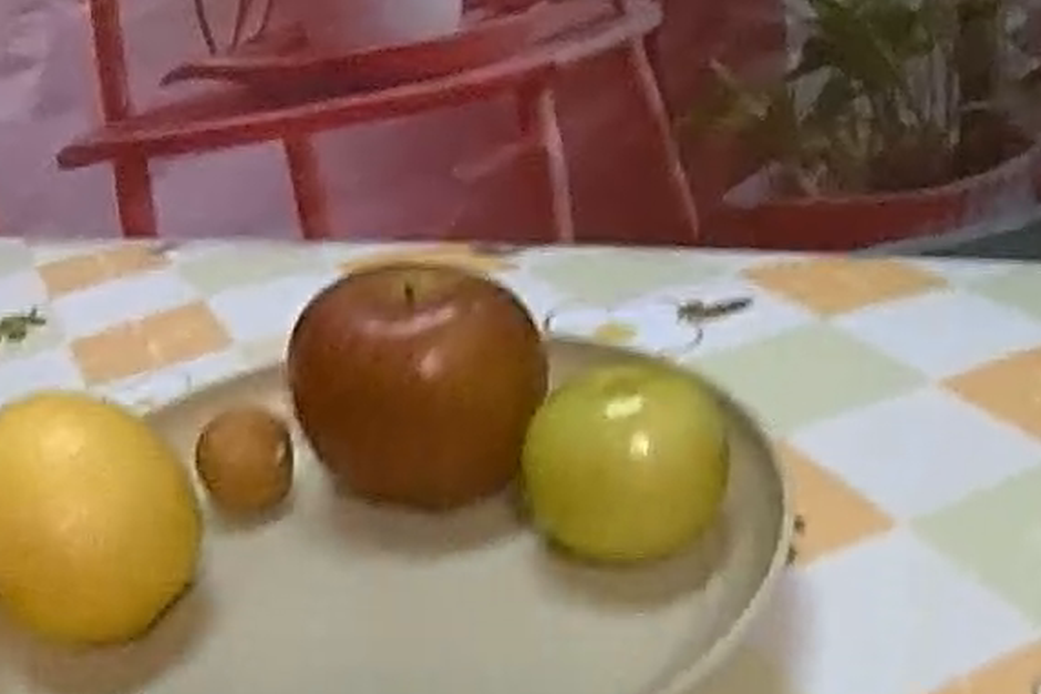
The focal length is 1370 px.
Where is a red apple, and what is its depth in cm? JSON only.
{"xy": [414, 390], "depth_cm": 32.1}
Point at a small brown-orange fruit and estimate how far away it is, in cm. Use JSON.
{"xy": [247, 463], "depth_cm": 35.6}
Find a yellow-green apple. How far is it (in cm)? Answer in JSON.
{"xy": [628, 463], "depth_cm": 29.2}
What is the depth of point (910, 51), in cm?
102.9
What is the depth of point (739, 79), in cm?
101.3
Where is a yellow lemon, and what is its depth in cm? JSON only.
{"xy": [79, 538], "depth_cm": 30.2}
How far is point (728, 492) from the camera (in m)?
0.306
